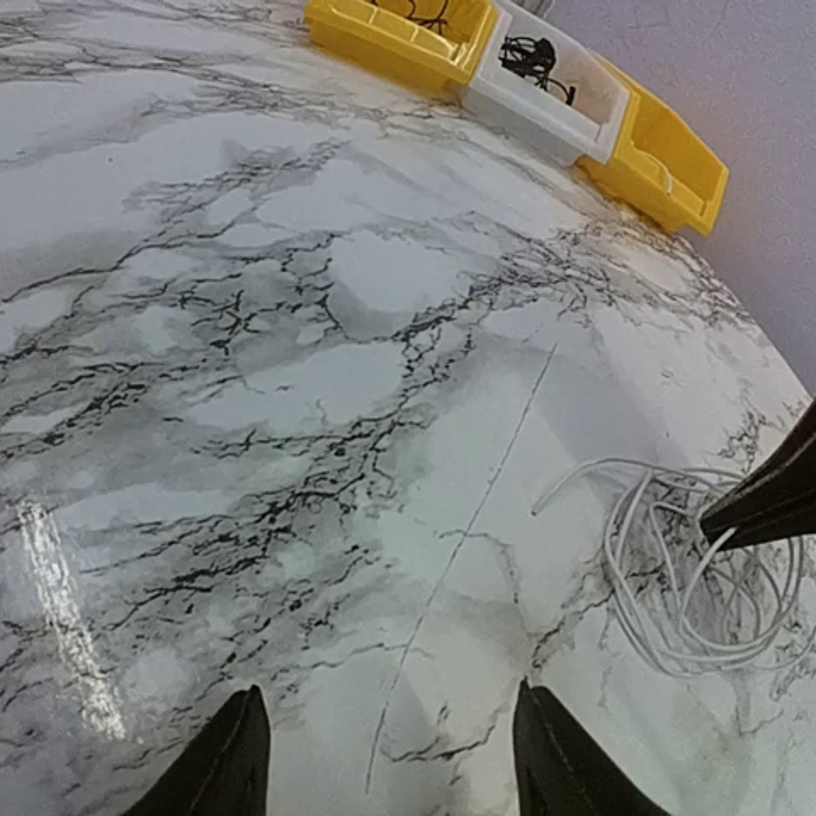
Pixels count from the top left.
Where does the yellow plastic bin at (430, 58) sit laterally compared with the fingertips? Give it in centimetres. 2.7 centimetres to the right, more or less.
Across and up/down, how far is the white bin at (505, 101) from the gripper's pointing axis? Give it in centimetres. You'd move 8.0 centimetres to the right and 14.1 centimetres up.
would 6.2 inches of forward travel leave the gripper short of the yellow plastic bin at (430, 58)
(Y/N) Y
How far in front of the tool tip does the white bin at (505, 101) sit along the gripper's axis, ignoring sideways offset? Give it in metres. I'd say 0.344 metres.
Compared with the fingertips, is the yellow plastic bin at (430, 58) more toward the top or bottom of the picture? The yellow plastic bin at (430, 58) is nearer the top of the picture than the fingertips.
